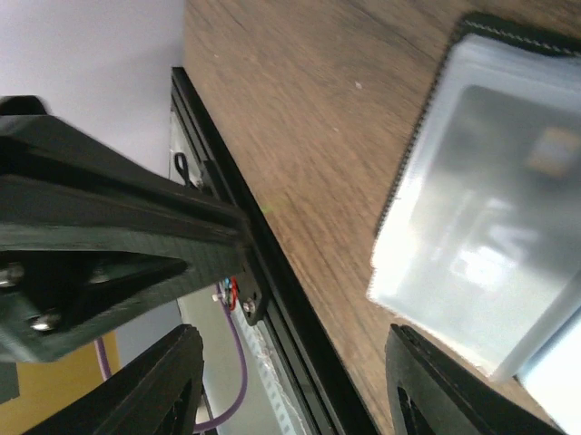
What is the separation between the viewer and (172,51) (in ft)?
1.734

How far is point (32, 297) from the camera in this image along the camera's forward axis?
0.103m

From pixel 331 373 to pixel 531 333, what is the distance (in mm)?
182

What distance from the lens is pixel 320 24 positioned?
201 millimetres

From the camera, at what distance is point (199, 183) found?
45.3 cm

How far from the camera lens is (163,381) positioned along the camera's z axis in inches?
2.84

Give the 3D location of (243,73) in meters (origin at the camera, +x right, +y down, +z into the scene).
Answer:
(-0.039, -0.125, 0.306)

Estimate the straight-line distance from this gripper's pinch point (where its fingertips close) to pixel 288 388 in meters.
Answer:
0.261

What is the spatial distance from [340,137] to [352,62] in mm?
40

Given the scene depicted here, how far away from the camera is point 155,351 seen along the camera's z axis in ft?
0.246

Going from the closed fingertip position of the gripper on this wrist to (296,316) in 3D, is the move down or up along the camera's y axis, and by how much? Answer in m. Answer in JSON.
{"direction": "down", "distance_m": 0.049}

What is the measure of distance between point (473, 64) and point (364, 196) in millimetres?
100

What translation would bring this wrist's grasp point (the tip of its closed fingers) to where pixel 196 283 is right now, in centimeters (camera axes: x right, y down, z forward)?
(-3.0, -1.4, 1.4)

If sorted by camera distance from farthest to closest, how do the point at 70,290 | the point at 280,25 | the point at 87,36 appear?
the point at 87,36 > the point at 280,25 > the point at 70,290

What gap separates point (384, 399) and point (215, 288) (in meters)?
0.339

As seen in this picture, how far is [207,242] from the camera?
10.0 centimetres

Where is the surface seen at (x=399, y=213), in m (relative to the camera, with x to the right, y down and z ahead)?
(0.039, -0.001, 0.124)

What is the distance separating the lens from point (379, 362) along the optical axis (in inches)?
8.01

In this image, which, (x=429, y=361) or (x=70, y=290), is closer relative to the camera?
(x=429, y=361)

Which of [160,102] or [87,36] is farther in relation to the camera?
[160,102]

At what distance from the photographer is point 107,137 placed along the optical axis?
23.20 inches

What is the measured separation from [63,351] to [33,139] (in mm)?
69

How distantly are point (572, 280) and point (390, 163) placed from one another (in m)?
0.091

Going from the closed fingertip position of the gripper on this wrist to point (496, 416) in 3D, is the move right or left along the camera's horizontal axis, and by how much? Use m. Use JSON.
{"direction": "right", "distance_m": 0.030}

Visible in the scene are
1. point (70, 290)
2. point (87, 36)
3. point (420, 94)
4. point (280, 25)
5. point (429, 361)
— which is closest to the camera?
point (429, 361)

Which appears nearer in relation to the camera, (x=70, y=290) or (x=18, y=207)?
(x=18, y=207)

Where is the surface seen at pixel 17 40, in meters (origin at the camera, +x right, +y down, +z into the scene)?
(-0.340, -0.223, 0.441)
